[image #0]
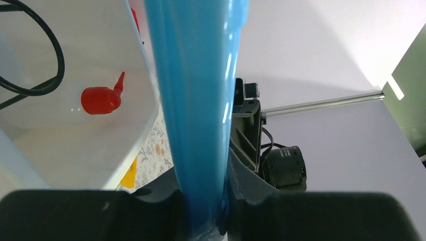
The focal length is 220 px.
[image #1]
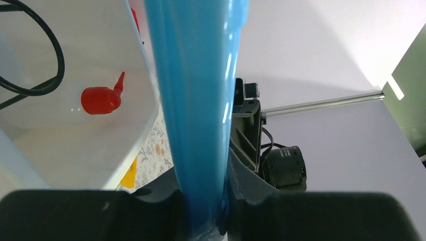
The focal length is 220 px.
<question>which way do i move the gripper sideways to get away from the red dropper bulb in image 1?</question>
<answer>Right.</answer>
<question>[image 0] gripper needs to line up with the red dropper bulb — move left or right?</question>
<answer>Left.</answer>
